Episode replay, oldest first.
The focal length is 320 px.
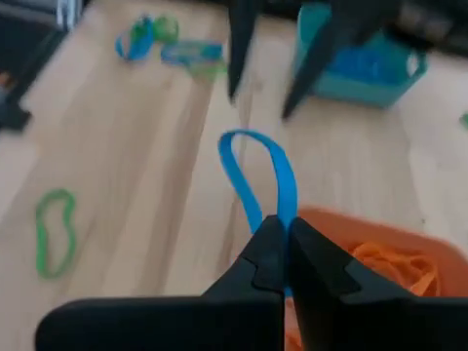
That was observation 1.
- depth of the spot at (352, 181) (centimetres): 32.0
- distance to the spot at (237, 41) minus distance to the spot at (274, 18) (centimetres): -31.6
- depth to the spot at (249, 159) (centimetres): 32.1
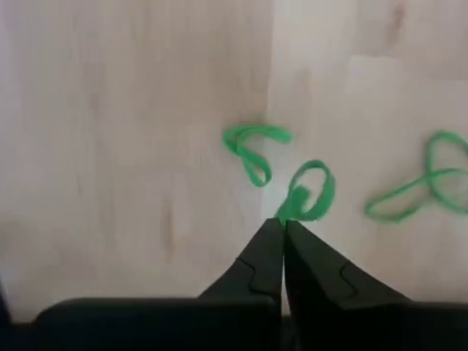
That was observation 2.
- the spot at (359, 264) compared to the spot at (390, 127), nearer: spot at (390, 127)
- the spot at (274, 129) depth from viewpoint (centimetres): 19.6
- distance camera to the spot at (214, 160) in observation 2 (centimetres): 20.3
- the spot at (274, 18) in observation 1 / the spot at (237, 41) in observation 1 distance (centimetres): 36.4
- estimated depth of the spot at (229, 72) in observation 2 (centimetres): 18.4
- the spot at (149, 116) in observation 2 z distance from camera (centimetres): 19.2
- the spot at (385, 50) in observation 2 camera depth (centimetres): 18.1
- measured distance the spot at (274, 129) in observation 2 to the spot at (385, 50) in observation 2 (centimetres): 8.0
